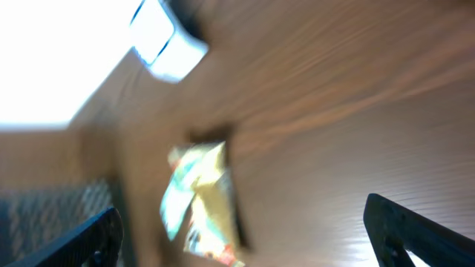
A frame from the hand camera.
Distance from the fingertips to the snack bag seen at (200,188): 29.6 cm.
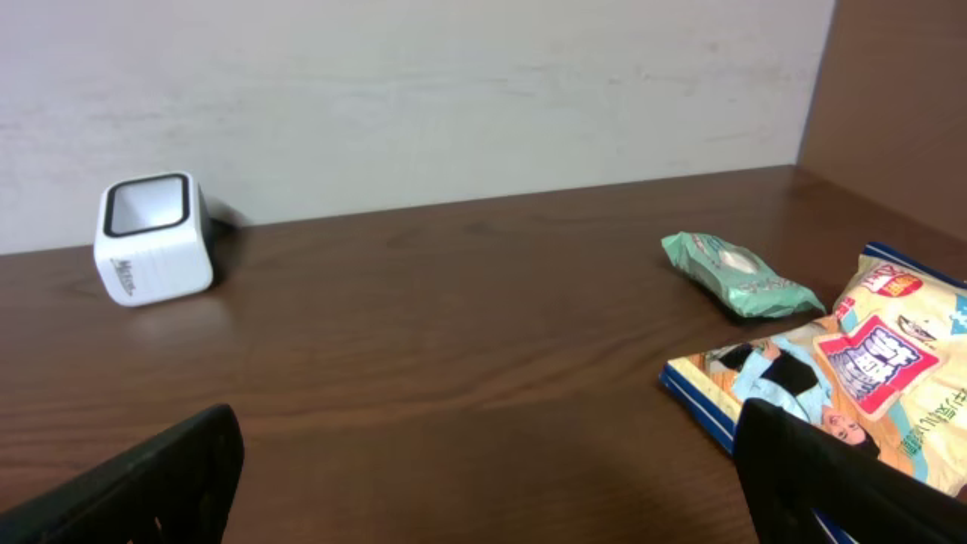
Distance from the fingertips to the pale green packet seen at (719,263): 37.5 cm.
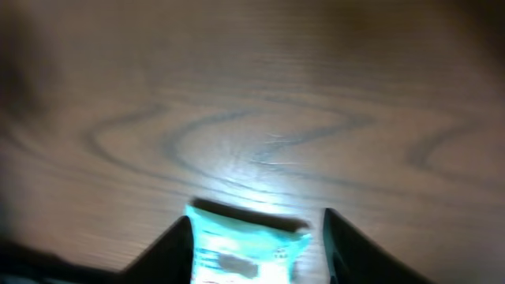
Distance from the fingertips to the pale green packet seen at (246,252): 15.9 cm.
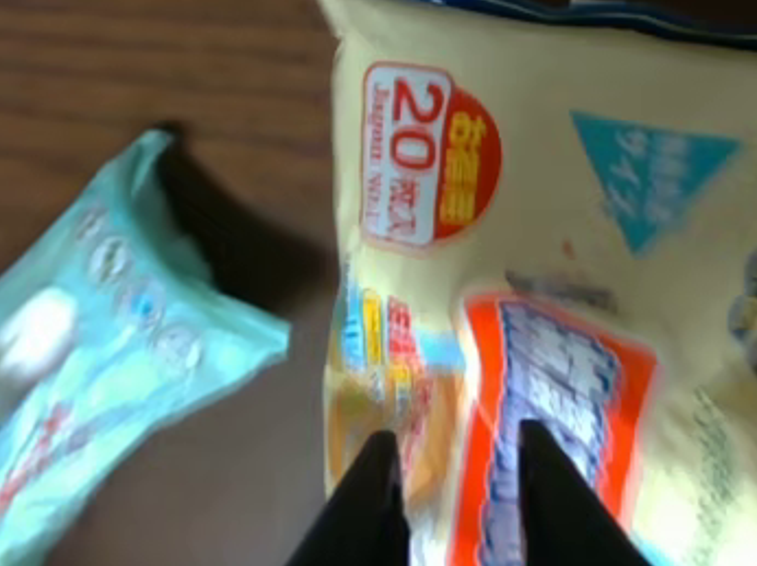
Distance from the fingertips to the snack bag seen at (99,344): 12.8 cm.
